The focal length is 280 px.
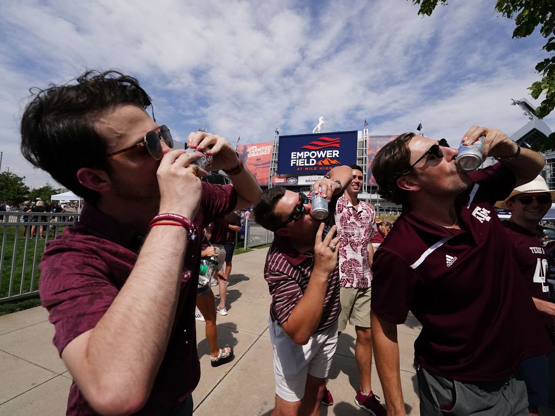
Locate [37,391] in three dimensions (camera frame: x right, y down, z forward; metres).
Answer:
(-2.34, 1.79, 2.67)

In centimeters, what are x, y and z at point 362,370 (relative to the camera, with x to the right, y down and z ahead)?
(88, 168, 293)

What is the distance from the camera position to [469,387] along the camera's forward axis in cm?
151

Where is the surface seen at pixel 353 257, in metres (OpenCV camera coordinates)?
(0.91, 0.59, 3.39)

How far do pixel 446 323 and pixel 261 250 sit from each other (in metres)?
11.7

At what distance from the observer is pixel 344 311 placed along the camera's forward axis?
331cm

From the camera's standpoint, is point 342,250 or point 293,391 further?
point 342,250

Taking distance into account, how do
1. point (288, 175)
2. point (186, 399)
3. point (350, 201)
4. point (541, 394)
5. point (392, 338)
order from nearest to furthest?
point (186, 399), point (392, 338), point (541, 394), point (350, 201), point (288, 175)

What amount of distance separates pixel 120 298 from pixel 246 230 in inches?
471

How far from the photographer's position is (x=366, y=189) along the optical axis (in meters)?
40.6

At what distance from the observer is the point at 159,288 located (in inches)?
32.8

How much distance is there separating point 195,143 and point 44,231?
6.19 metres

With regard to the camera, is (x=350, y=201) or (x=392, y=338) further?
(x=350, y=201)

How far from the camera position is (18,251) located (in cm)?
896

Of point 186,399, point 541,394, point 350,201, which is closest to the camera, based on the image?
point 186,399

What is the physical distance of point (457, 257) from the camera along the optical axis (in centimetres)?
159

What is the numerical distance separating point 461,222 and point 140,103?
6.39ft

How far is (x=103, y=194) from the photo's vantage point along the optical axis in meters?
1.21

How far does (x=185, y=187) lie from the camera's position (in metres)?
1.02

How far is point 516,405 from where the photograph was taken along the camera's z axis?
1.56 m

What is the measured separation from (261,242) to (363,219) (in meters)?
12.2

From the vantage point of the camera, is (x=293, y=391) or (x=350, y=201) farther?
(x=350, y=201)

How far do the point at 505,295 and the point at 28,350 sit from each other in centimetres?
480
